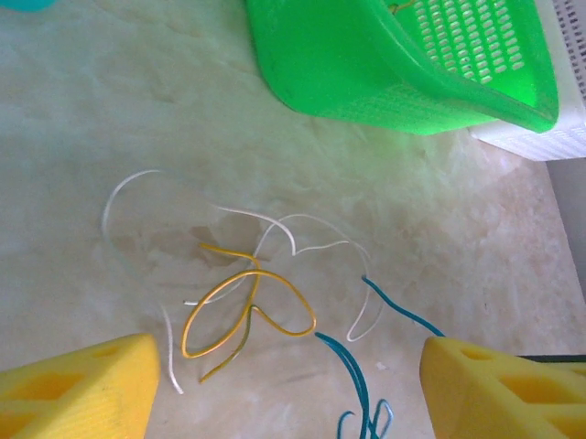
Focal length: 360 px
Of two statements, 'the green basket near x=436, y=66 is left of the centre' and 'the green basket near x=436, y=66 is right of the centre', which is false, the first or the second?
the first
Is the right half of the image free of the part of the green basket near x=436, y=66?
no
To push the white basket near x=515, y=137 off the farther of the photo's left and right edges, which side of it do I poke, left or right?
right
